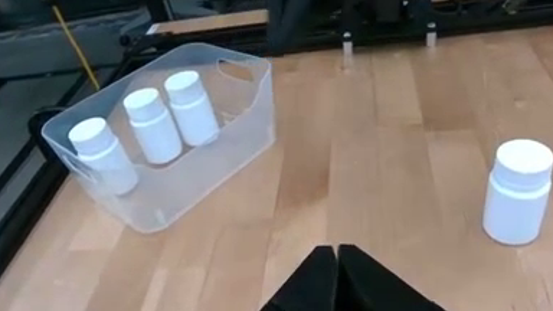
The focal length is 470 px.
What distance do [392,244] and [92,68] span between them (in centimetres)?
255.8

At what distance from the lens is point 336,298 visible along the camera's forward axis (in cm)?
8.2

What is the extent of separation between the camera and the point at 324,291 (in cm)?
8.0

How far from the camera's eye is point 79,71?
272.5 cm

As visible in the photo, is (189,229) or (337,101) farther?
(337,101)

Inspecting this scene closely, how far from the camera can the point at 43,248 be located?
424 mm

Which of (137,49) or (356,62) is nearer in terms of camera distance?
(356,62)

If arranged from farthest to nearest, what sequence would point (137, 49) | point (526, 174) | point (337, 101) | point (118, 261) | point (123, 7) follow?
point (123, 7) → point (137, 49) → point (337, 101) → point (118, 261) → point (526, 174)

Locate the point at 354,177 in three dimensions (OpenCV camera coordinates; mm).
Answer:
(71, 21, 420)

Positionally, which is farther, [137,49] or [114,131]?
[137,49]

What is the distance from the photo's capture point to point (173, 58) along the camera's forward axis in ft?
1.722

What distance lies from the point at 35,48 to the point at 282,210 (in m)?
3.249

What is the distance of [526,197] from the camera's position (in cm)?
30.5

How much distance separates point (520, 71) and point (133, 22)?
291.5 centimetres

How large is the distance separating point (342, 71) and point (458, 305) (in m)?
0.349

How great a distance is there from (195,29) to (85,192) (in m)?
0.346

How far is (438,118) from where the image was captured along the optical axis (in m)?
0.469

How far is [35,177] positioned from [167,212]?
0.183m

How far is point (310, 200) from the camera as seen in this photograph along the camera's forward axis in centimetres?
40.8

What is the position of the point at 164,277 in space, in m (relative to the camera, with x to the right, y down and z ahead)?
(-0.089, 0.098, 0.369)

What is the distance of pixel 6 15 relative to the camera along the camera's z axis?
3188mm

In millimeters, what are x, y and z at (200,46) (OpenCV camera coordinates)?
(-82, -117, 517)

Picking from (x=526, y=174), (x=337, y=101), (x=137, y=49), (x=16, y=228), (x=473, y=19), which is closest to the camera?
(x=526, y=174)
